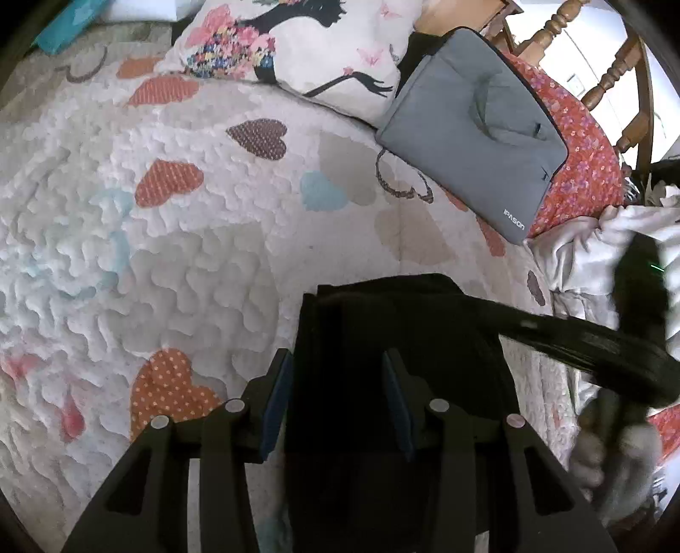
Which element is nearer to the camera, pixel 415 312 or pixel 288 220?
pixel 415 312

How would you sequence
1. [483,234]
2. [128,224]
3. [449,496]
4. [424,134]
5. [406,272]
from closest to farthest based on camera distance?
[449,496] < [128,224] < [406,272] < [424,134] < [483,234]

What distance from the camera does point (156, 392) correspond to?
106 mm

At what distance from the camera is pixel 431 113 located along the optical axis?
316mm

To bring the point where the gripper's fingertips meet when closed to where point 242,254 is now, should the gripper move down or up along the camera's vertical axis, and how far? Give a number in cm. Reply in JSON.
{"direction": "up", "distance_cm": 5.8}

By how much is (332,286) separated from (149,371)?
0.447 ft

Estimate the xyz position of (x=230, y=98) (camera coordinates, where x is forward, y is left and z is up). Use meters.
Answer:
(0.246, 0.135, 0.238)

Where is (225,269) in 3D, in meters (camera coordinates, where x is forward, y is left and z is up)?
(0.164, 0.076, 0.011)

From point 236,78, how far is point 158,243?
280 mm

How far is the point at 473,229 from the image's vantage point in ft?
1.217

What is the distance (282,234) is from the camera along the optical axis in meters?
0.201

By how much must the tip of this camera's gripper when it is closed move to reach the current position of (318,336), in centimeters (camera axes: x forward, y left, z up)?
(2.6, 1.2, 0.5)

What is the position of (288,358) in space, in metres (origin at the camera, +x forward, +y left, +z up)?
(0.113, 0.022, -0.032)

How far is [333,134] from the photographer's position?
1.003 feet

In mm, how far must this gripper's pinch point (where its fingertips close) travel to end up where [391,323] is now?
47

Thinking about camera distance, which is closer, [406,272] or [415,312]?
[415,312]

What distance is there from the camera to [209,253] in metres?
0.163

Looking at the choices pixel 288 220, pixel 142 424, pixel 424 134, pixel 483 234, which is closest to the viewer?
pixel 142 424

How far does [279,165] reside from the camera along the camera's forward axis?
23.6 centimetres

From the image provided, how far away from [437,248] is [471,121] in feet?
0.815

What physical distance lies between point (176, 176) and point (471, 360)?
0.884 feet

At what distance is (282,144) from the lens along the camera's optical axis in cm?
25.2

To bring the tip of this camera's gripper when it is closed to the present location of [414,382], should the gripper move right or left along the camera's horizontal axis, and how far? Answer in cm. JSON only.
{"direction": "right", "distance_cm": 3.0}

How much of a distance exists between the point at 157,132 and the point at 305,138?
17.2 centimetres

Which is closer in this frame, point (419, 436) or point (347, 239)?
point (419, 436)

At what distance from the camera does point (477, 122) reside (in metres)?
0.323

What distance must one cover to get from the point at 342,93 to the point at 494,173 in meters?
0.293
